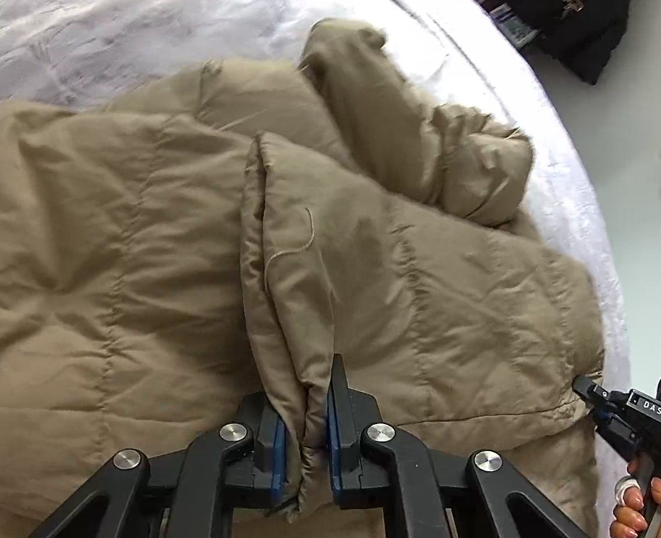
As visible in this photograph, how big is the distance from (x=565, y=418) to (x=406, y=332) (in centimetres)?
13.2

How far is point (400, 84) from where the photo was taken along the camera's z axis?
0.643ft

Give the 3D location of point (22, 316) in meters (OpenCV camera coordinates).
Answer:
(-0.108, 0.016, 0.085)

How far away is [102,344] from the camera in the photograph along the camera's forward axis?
10.0cm

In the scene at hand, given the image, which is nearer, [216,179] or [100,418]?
[100,418]

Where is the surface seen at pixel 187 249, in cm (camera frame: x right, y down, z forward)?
(-5.3, -0.7, 12.0)

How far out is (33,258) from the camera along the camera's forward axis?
0.088 m

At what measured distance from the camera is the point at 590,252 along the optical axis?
0.526 m

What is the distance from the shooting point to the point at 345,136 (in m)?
0.188

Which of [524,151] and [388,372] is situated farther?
[524,151]

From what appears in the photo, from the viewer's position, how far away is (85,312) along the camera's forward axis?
100 millimetres

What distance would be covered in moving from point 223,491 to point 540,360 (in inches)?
7.06

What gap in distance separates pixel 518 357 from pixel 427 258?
77mm

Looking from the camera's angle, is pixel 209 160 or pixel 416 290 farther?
pixel 416 290

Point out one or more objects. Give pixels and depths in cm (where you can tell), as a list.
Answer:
- lavender bed (42, 22)
- tan puffer coat (92, 252): 10.2 cm

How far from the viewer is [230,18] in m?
0.241

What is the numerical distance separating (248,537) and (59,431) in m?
0.085

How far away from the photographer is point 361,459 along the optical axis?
0.241 feet
